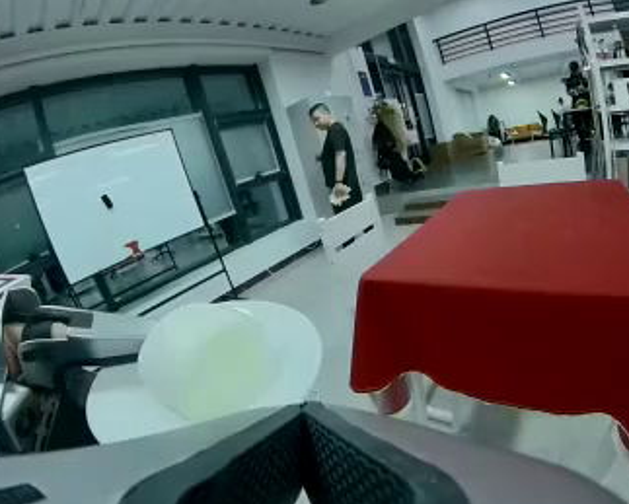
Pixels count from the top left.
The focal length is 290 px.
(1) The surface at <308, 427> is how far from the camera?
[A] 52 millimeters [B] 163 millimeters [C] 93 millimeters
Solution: C
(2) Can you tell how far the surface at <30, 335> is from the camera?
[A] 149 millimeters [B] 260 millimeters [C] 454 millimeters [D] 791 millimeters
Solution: A
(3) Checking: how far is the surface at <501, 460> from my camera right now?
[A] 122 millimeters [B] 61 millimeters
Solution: B
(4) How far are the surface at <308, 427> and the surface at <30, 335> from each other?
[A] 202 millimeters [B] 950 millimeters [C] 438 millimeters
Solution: A
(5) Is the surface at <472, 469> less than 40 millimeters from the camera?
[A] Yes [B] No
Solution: B
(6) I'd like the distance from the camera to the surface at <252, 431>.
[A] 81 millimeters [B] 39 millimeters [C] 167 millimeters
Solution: A
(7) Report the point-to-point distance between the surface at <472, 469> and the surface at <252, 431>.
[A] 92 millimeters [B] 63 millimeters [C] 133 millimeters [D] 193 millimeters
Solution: B
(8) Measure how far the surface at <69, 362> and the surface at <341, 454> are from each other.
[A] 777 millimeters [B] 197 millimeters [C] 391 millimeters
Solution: B
